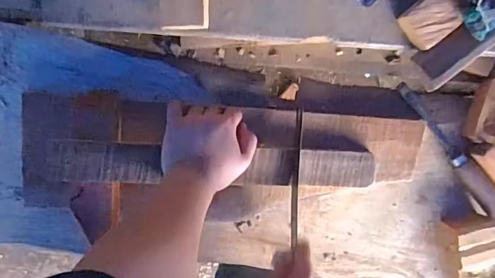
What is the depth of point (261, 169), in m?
0.53
